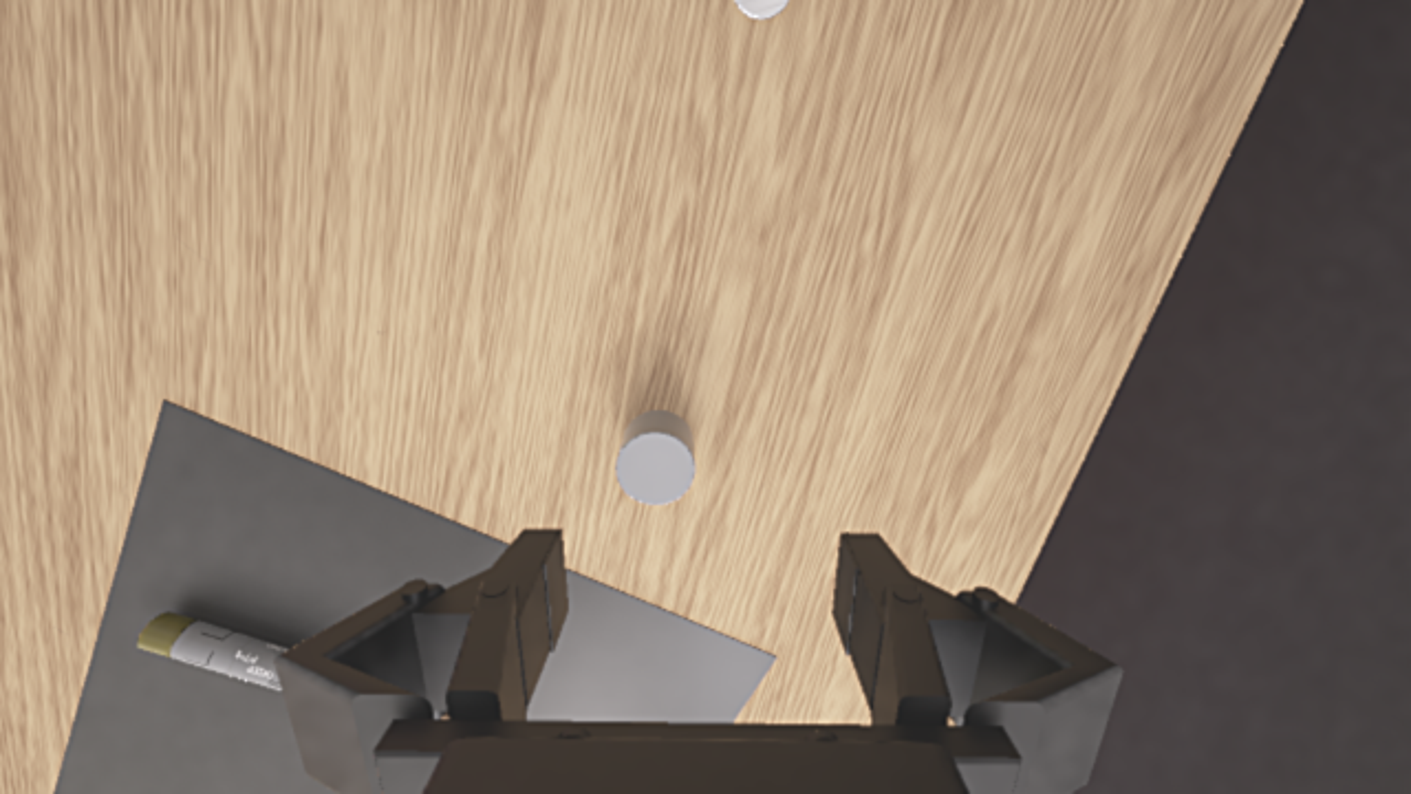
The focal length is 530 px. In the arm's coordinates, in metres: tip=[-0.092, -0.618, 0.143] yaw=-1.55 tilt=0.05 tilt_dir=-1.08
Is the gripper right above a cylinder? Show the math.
Cylinder: pixel (655, 457)
Where the gripper would land: (691, 418)
Offset right in the picture ≈ -0.014 m
Offset up in the picture ≈ -0.007 m
Picture right, in the arm's axes = (cos(yaw), sin(yaw)) = (cos(-1.55), sin(-1.55)) = (0.021, -1.000)
Picture up, in the arm's axes = (-sin(yaw), cos(yaw)) = (1.000, 0.021)
Move = offset right · picture right + offset up · picture up = -0.014 · (0.021, -1.000) + (-0.007) · (1.000, 0.021) = (-0.007, 0.014) m
Goal = tip + move = (-0.092, -0.618) + (-0.007, 0.014) = (-0.099, -0.604) m
Length of the move = √((-0.007)² + 0.014²) = 0.016 m
Lined up (within 0.02 m)? 0.016 < 0.02, so yes
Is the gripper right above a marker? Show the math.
Marker: pixel (212, 649)
Where the gripper would land: (691, 418)
Offset right in the picture ≈ -0.221 m
Offset up in the picture ≈ -0.106 m
Picture right, in the arm's axes = (cos(yaw), sin(yaw)) = (cos(-1.55), sin(-1.55)) = (0.021, -1.000)
Picture up, in the arm's axes = (-sin(yaw), cos(yaw)) = (1.000, 0.021)
Move = offset right · picture right + offset up · picture up = -0.221 · (0.021, -1.000) + (-0.106) · (1.000, 0.021) = (-0.111, 0.219) m
Goal = tip + move = (-0.092, -0.618) + (-0.111, 0.219) = (-0.203, -0.399) m
Length of the move = √((-0.111)² + 0.219²) = 0.246 m
Lined up (within 0.02 m)? 0.246 ≥ 0.02, so no
